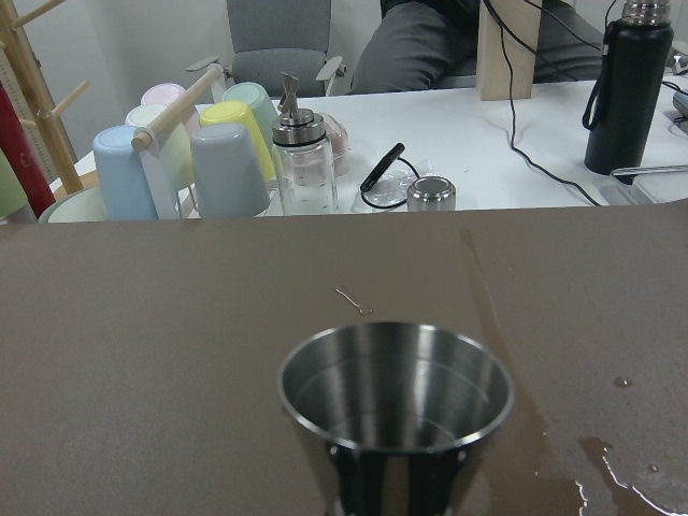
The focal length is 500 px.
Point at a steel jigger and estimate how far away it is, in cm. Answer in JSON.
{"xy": [396, 398], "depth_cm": 20.9}
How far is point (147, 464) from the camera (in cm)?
25.3
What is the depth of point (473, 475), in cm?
17.6
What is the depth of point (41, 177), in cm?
61.4
